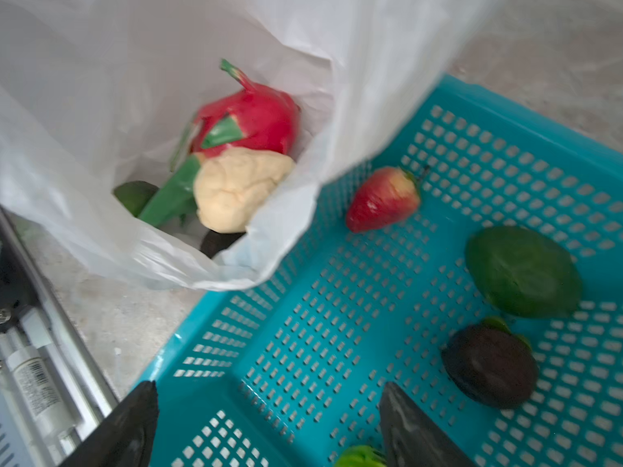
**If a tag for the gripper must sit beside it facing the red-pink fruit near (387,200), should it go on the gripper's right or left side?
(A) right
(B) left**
A

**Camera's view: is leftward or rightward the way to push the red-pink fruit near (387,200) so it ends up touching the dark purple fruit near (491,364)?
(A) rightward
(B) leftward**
A

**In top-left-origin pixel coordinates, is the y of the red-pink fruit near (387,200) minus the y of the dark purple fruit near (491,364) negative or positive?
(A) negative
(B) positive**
A

